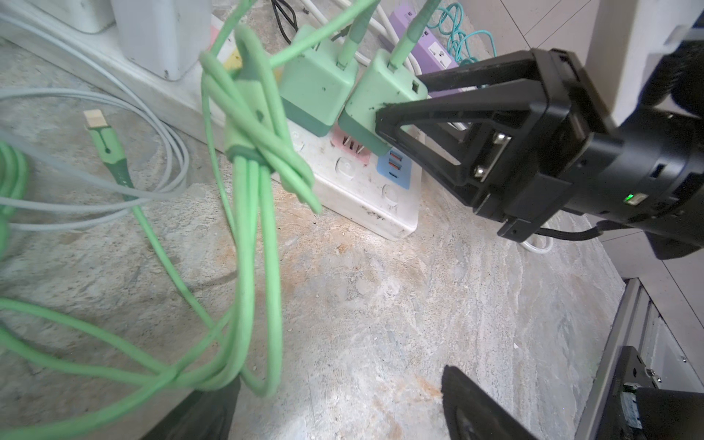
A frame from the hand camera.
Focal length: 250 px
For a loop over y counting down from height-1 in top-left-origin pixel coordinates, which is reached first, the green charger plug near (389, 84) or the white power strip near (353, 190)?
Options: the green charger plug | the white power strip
the white power strip
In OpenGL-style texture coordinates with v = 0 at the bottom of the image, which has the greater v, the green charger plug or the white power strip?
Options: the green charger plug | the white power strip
the green charger plug
